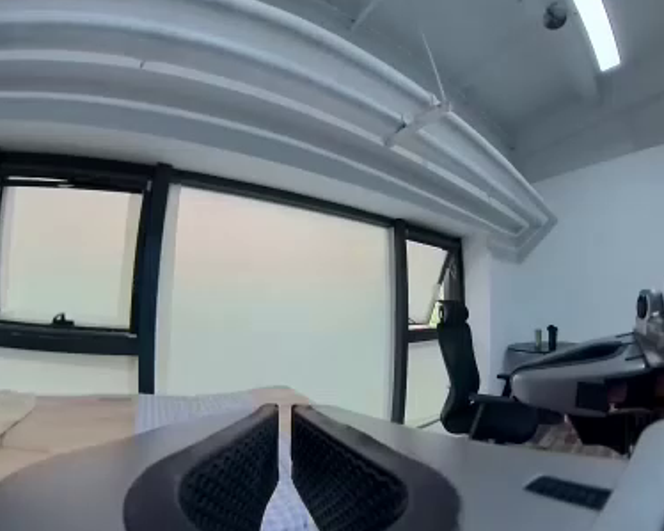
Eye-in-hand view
which is deeper the point at (x=132, y=318) or the point at (x=487, y=315)
[A] the point at (x=132, y=318)
[B] the point at (x=487, y=315)
B
which is deeper the point at (x=151, y=324) or the point at (x=389, y=146)
[A] the point at (x=389, y=146)
[B] the point at (x=151, y=324)
A
which is deeper the point at (x=52, y=425) or the point at (x=229, y=336)
[A] the point at (x=229, y=336)
[B] the point at (x=52, y=425)
A
Could you estimate how far the point at (x=355, y=370) is from the camera?
[A] 10.1 metres
[B] 1.8 metres
[C] 3.2 metres
[D] 5.7 metres
B
How far from the point at (x=52, y=425) is the point at (x=389, y=146)?
[A] 1.9 metres
[B] 1.2 metres
A
